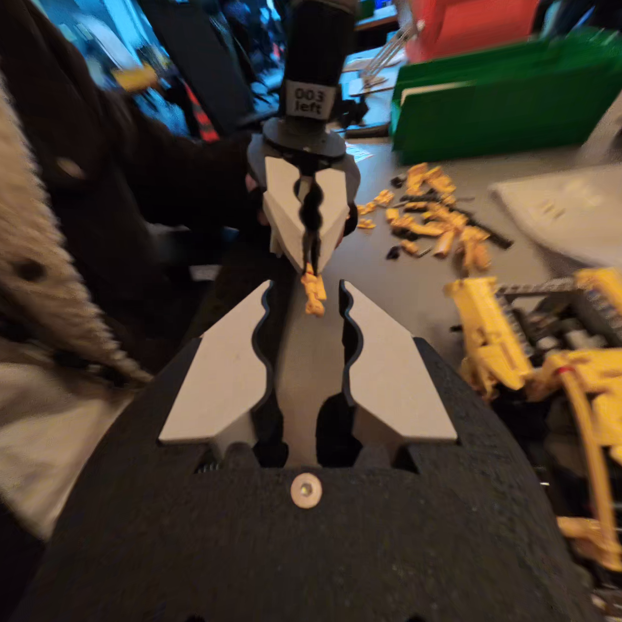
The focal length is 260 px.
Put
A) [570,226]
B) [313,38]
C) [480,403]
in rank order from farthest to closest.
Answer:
[570,226], [313,38], [480,403]

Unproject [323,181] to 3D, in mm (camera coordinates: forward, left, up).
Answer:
(199, -10, 99)

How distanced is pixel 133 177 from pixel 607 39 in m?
0.674

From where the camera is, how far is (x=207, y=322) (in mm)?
265

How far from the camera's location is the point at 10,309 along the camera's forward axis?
0.164 metres

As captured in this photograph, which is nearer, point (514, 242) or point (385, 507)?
point (385, 507)

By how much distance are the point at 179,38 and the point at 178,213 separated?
842 millimetres

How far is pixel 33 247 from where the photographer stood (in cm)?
15.7

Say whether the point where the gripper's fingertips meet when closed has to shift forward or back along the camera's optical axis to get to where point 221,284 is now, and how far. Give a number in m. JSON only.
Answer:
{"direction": "forward", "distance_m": 0.147}

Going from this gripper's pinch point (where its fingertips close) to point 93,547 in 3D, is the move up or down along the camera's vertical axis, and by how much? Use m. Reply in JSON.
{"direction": "down", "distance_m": 0.057}

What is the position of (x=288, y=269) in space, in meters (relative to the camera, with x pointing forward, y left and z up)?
(0.308, 0.027, 0.049)

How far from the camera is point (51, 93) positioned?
0.679 feet

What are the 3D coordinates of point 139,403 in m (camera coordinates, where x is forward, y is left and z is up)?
(0.070, 0.046, -0.025)

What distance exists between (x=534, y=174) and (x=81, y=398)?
1.936 ft

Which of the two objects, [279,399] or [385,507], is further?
[279,399]

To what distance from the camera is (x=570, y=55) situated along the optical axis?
0.437 metres

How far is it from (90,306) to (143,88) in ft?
11.194

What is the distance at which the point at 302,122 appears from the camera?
0.230m

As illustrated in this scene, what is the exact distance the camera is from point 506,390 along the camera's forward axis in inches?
7.11

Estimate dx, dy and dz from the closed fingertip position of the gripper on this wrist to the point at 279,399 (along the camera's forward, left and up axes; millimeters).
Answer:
(68, 26, -90)

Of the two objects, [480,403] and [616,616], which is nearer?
[480,403]

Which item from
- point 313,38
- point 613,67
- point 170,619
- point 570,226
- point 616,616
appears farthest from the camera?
point 613,67

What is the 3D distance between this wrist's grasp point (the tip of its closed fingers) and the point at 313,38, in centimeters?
16.8

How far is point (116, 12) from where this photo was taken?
3.570 m

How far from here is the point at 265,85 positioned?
3.057 m

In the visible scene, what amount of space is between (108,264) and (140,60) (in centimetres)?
432.9

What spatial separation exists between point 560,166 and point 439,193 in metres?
0.175
